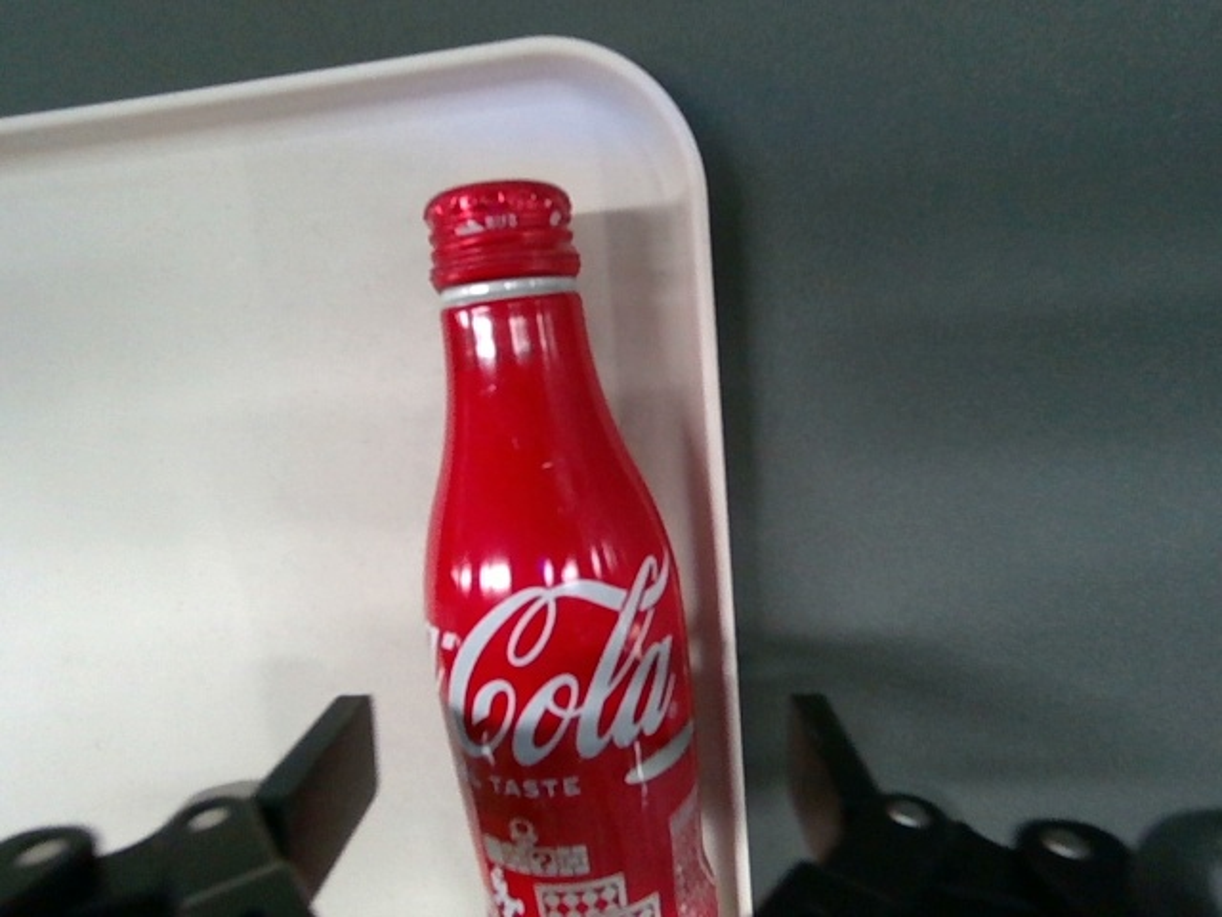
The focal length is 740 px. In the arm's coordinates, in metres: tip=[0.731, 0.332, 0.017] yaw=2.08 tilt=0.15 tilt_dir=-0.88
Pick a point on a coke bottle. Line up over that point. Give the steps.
Coke bottle: at (554, 631)
Spot straight below the gripper: (573, 712)
Gap right in the picture: about 0.001 m
Gap up in the picture: about 0.026 m
Picture right, in the arm's axes = (cos(yaw), sin(yaw)) = (cos(2.08), sin(2.08)) = (-0.487, 0.873)
Picture up, in the arm's axes = (-sin(yaw), cos(yaw)) = (-0.873, -0.487)
Move = gap right * picture right + gap up * picture up = 0.001 * (-0.487, 0.873) + 0.026 * (-0.873, -0.487) = (-0.023, -0.012) m
New position = tip + move = (0.731, 0.332) + (-0.023, -0.012) = (0.708, 0.320) m
Distance to move = sqrt((-0.023)^2 + (-0.012)^2) = 0.026 m
Lined up already (within 0.02 m)? 0.026 >= 0.02, so no
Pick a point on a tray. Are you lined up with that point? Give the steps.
Tray: at (230, 383)
Spot straight below the gripper: (573, 712)
Gap right in the picture: about -0.094 m
Gap up in the picture: about 0.070 m
Picture right, in the arm's axes = (cos(yaw), sin(yaw)) = (cos(2.08), sin(2.08)) = (-0.487, 0.873)
Picture up, in the arm's axes = (-sin(yaw), cos(yaw)) = (-0.873, -0.487)
Move = gap right * picture right + gap up * picture up = -0.094 * (-0.487, 0.873) + 0.070 * (-0.873, -0.487) = (-0.015, -0.116) m
New position = tip + move = (0.731, 0.332) + (-0.015, -0.116) = (0.716, 0.216) m
Distance to move = sqrt((-0.015)^2 + (-0.116)^2) = 0.117 m
Lined up (within 0.02 m)? 0.117 >= 0.02, so no
